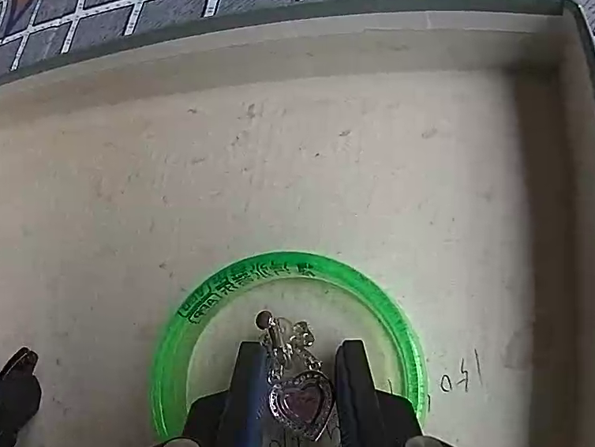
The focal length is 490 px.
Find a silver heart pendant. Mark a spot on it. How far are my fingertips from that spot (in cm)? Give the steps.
Where the fingertips would meet: pixel (299, 370), depth ≈ 12.9 cm
Silver heart pendant: pixel (303, 400), depth ≈ 12.3 cm
Ahead = object depth − fingertip depth = 12.3 − 12.9 = -0.6 cm
Right of the fingertips ≈ 0.1 cm
Down from the fingertips ≈ 0.7 cm
Total distance = √(ahead² + right² + down²) = √((-0.6)² + 0.1² + 0.7²) = 0.9 cm
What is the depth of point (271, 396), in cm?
12.7
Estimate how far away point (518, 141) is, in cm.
13.3
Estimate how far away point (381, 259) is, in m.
0.14
